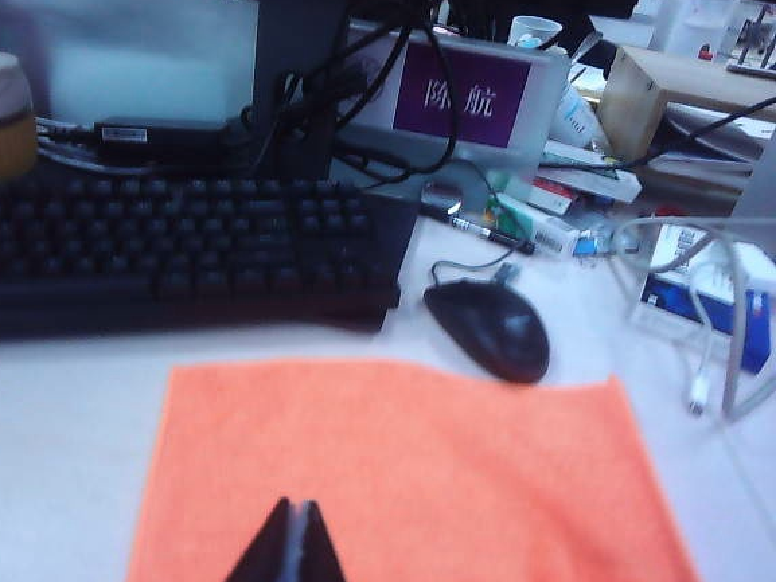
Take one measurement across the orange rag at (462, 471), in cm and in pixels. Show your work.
True span ≈ 28.6 cm
Edge pixels: (151, 471), (652, 471)
Span in the image = 652 − 151 = 501 px
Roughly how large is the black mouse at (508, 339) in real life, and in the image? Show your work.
True span ≈ 9.2 cm
Edge pixels: (452, 283), (543, 374)
Span in the image = √((543 − 452)² + (374 − 283)²) = 129 px
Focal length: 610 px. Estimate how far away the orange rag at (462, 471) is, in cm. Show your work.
Depth = focal length × true span ÷ span in the image = 610 × 28.6 ÷ 501 = 34.8 cm
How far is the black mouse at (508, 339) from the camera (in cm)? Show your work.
Depth = focal length × true span ÷ span in the image = 610 × 9.2 ÷ 129 = 43.5 cm
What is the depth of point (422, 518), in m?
0.32
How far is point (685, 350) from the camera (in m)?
0.47
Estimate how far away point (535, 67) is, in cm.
53.5
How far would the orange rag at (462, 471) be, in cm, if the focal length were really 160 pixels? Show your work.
Depth = focal length × true span ÷ span in the image = 160 × 28.6 ÷ 501 = 9.1 cm
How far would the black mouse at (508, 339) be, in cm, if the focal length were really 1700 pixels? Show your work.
Depth = focal length × true span ÷ span in the image = 1700 × 9.2 ÷ 129 = 121.2 cm
